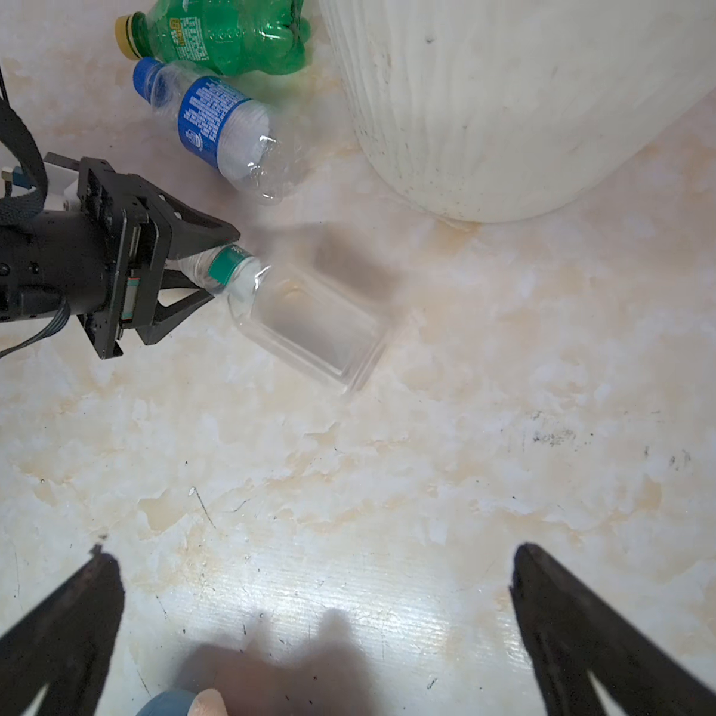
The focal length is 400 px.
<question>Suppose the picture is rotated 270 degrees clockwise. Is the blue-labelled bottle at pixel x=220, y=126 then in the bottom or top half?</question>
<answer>bottom</answer>
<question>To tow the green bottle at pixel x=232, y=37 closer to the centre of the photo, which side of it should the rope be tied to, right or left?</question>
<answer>right</answer>
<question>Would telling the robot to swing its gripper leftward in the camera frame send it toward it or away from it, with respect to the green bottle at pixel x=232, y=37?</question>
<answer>toward it</answer>
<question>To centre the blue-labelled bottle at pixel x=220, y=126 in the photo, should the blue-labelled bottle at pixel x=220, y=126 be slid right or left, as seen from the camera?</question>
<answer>right</answer>
